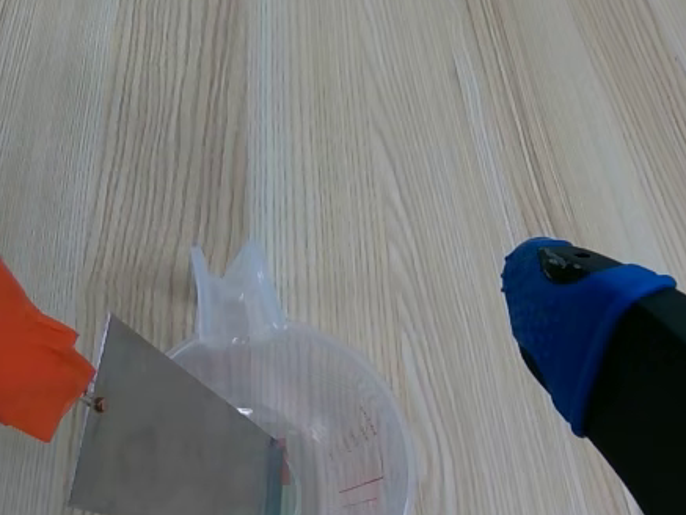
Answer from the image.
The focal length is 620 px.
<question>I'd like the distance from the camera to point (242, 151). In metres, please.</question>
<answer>It's roughly 0.341 m from the lens.</answer>
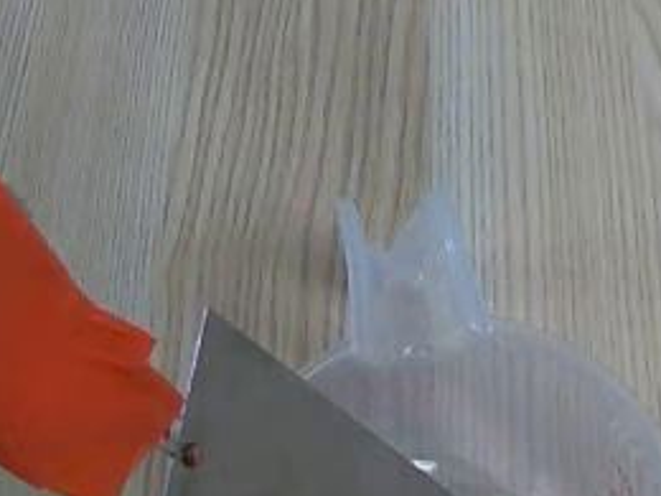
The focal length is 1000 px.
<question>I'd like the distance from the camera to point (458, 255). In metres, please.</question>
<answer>It's roughly 0.303 m from the lens.</answer>
